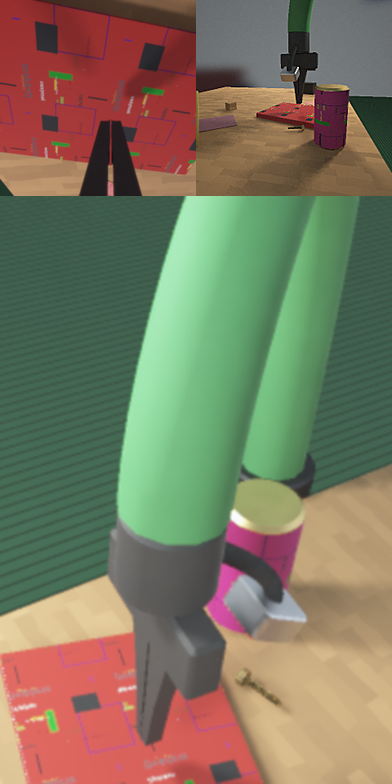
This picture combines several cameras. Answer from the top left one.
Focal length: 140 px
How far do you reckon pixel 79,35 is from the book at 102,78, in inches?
1.5 inches

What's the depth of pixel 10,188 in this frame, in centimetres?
23.8 centimetres

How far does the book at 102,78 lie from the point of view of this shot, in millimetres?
119 millimetres

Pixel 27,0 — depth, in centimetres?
9.9 centimetres

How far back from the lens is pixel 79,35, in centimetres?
10.5 centimetres

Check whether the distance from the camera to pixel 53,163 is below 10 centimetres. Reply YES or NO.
NO

